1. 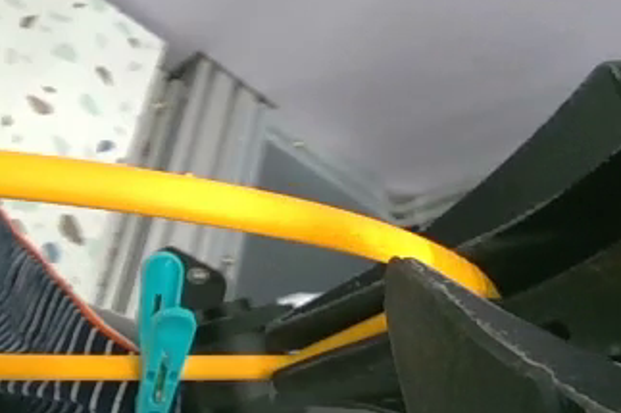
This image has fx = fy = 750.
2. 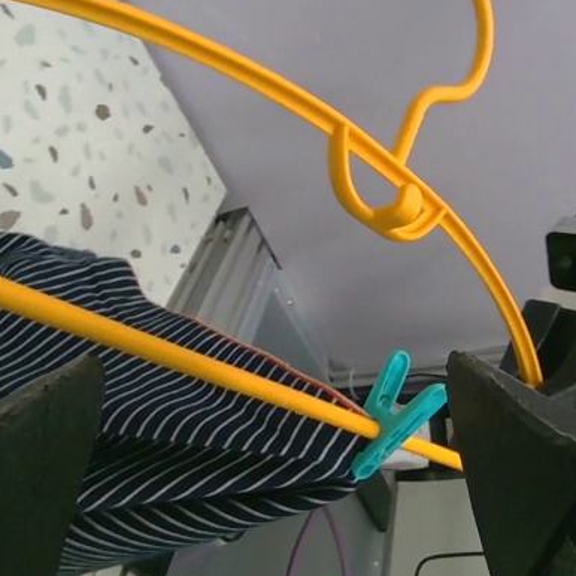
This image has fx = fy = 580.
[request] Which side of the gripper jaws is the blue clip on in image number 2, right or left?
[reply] Right
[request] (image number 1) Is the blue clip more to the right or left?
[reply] Left
